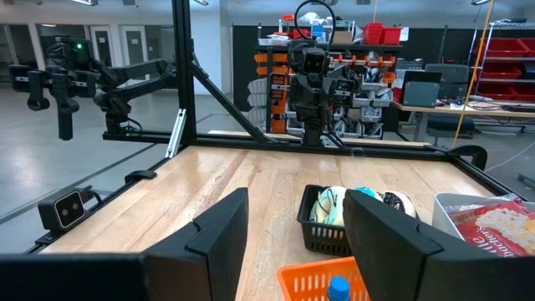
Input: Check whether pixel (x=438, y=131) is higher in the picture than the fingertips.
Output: yes
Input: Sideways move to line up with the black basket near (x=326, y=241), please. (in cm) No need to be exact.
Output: 6 cm to the right
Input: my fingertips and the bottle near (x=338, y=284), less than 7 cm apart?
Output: no
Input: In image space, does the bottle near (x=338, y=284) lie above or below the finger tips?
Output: below
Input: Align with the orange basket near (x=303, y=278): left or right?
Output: right
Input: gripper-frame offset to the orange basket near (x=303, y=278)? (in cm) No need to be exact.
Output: 2 cm to the right, 14 cm down and 10 cm forward
